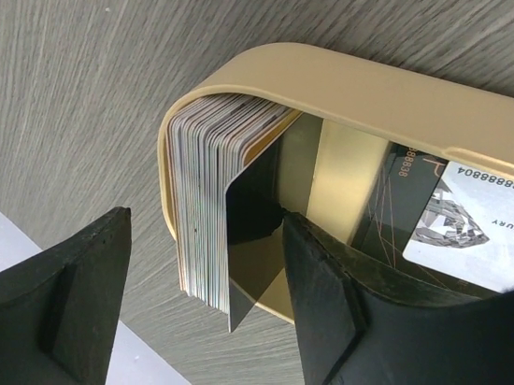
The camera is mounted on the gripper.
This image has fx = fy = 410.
the white VIP card at x=502, y=233 offset left or right: Right by 10 cm.
